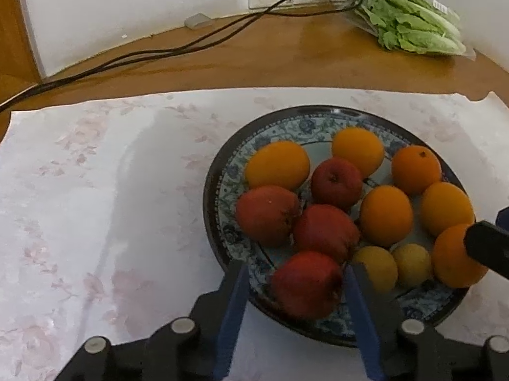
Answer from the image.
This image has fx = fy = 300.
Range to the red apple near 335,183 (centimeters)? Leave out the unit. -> 16.5
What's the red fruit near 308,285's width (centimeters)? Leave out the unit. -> 3.1
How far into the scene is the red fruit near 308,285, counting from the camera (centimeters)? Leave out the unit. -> 12.2
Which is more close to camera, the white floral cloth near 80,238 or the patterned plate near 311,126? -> white floral cloth
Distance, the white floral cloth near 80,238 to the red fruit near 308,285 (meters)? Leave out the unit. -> 0.141
